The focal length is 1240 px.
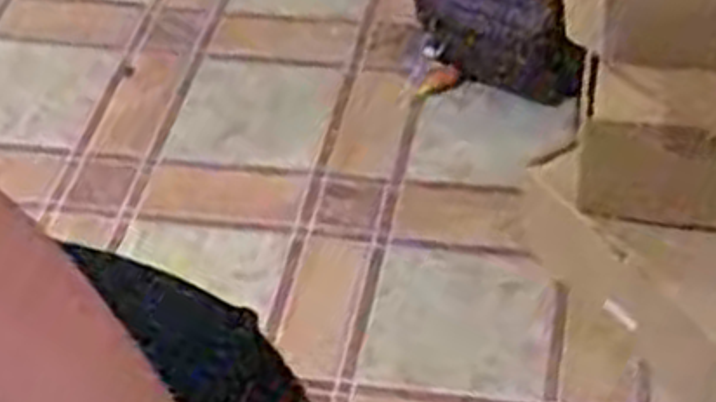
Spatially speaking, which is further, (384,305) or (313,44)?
(313,44)

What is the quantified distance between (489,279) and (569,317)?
0.094m

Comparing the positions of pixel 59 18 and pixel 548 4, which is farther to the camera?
pixel 59 18

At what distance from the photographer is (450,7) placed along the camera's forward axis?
1.309 metres

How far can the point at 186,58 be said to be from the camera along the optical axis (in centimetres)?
136.9

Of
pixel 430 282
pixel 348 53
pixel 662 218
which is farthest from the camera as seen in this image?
pixel 348 53

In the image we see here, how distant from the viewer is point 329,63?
1.375 meters

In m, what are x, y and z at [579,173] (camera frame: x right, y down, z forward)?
(0.182, -0.023, 1.014)

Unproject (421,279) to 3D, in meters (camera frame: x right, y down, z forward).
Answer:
(0.056, 0.069, 1.098)

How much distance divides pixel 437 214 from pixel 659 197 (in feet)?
0.794

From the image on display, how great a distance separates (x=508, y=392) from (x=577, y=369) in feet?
0.195

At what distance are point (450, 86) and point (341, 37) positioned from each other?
187 millimetres

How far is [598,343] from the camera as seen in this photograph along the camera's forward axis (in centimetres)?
98.2

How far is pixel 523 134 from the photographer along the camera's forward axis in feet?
3.806

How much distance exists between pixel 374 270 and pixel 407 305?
6.4 centimetres

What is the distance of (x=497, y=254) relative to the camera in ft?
3.585

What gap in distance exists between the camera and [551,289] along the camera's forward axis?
3.378ft

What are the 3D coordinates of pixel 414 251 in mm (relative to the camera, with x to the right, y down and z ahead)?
(51, 46, 1122)

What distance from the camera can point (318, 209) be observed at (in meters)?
1.219

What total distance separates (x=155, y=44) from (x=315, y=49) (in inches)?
6.87

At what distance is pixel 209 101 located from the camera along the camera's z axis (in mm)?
1328

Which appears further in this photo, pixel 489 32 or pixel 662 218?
pixel 489 32

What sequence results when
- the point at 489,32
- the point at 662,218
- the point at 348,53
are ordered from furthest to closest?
the point at 348,53
the point at 489,32
the point at 662,218
